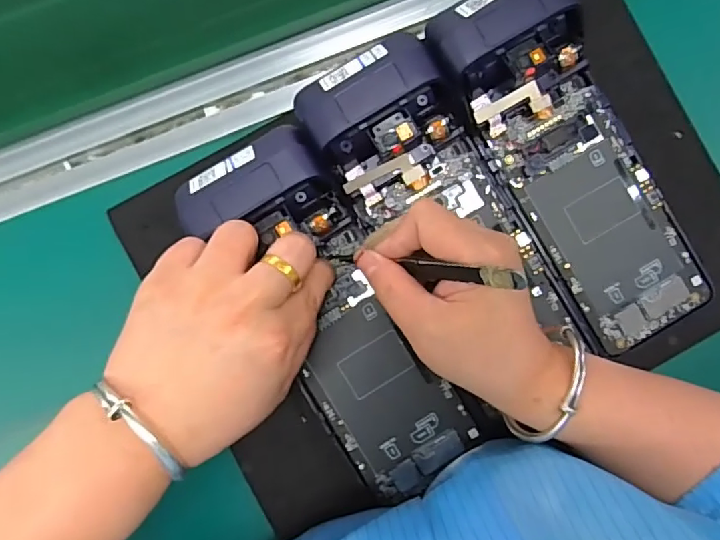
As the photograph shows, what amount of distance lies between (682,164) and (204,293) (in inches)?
11.20

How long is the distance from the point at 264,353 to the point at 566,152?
0.683ft

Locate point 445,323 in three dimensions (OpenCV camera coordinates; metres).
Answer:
(0.042, 0.026, 0.255)

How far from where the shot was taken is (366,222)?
0.320 meters

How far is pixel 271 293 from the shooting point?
251mm

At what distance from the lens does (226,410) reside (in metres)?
0.245

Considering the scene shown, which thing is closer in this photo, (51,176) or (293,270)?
(293,270)

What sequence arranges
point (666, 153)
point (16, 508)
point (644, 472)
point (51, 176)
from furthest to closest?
1. point (51, 176)
2. point (666, 153)
3. point (644, 472)
4. point (16, 508)

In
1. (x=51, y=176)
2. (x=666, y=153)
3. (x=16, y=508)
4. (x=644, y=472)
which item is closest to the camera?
(x=16, y=508)

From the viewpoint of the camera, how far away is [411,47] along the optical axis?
0.284m

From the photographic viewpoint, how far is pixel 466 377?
10.24 inches

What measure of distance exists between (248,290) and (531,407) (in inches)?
5.83

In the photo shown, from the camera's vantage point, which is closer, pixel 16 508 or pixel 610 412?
pixel 16 508

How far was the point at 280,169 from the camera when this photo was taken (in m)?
0.286

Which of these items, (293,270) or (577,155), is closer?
(293,270)

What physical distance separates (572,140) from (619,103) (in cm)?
4.0

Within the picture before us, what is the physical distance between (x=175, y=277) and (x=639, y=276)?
0.847ft

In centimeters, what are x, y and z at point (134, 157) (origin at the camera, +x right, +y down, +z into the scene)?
(-14.7, -7.5, 36.4)

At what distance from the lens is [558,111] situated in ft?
1.011

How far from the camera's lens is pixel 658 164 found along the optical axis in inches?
11.99

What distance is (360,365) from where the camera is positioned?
12.71 inches

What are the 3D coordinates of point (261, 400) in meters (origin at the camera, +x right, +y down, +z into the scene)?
(-0.044, 0.060, 0.253)
